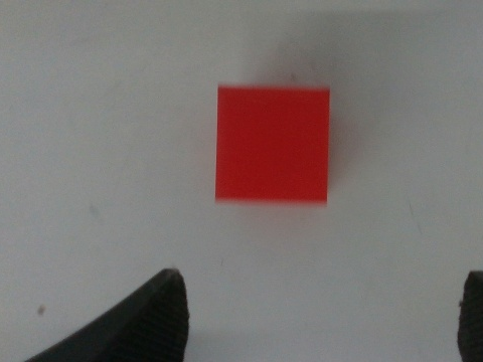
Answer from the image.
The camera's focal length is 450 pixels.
Input: I want to know how far the red cube is from the camera.
Output: 20.2 centimetres
Input: To pick up the red cube, how wide is it across?
Output: 4.9 centimetres
